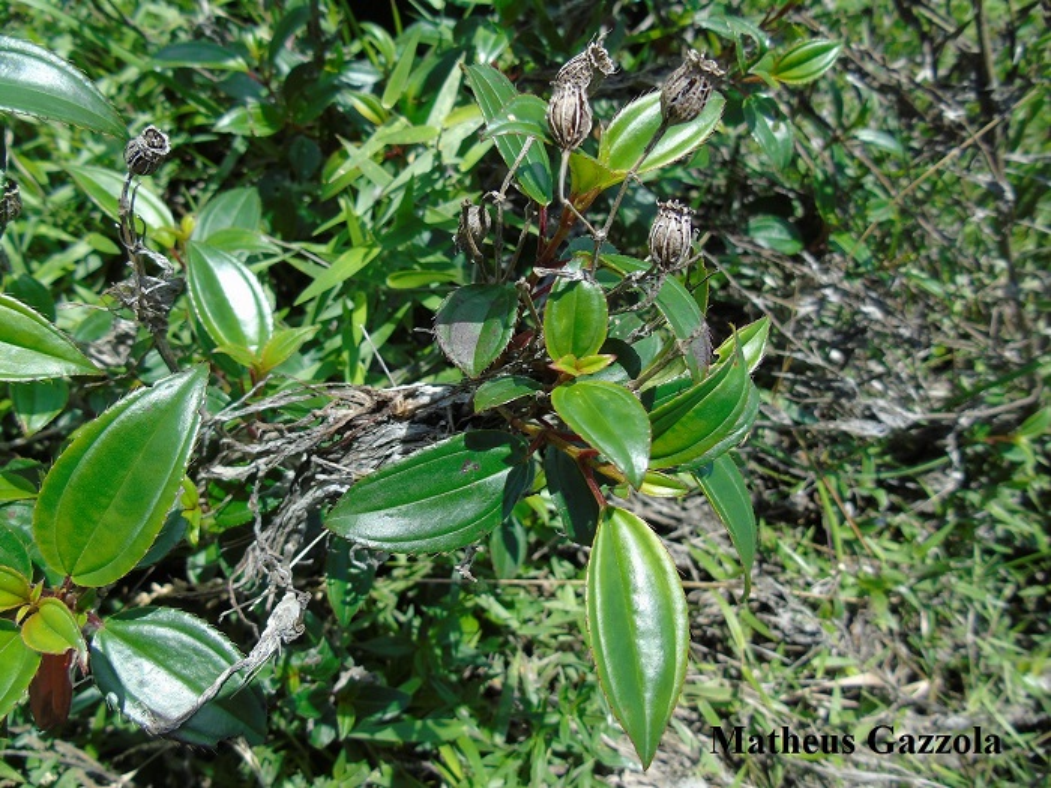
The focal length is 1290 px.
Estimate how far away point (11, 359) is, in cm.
23.0
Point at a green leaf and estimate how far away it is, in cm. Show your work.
Location: (635, 628)
Opposite edges: (623, 511), (647, 766)
Apparent size = √((647 - 623)² + (766 - 511)²) = 256 px
Real size ≈ 4.4 cm
Distance = focal length · real size / apparent size = 1290 · 4.4 / 256 = 22.2 cm
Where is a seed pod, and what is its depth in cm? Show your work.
Location: (688, 89)
Opposite edges: (667, 123), (707, 59)
Apparent size = √((707 - 667)² + (123 - 59)²) = 75 px
Real size ≈ 1.3 cm
Distance = focal length · real size / apparent size = 1290 · 1.3 / 75 = 22.4 cm
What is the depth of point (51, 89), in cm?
23.7
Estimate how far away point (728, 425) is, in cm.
22.8
